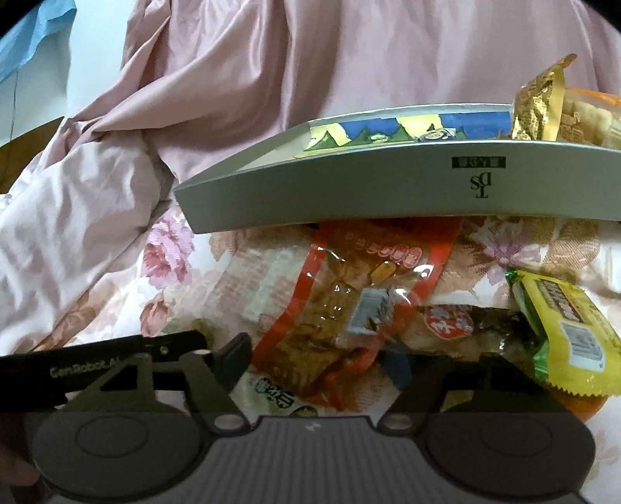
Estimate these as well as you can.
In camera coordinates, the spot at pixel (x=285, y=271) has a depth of 177 mm.
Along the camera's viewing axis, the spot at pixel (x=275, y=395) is 143 mm out.
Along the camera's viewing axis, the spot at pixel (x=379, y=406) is 123 mm out.
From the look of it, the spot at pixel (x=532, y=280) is 126 mm from the camera.
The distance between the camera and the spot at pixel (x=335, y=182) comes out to 127 mm.
